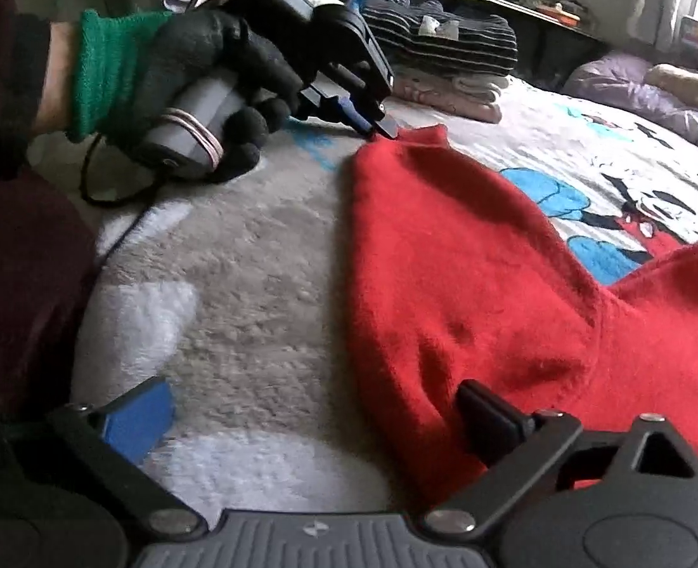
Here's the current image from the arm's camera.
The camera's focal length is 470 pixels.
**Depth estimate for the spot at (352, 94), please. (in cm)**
32.2cm.

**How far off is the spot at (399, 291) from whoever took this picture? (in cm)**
20.0cm.

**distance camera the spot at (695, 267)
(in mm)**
244mm.

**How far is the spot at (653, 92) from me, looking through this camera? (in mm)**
1121mm.

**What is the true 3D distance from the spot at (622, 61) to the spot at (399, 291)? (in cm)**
168.1cm.

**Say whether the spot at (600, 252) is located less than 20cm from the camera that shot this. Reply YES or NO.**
NO.

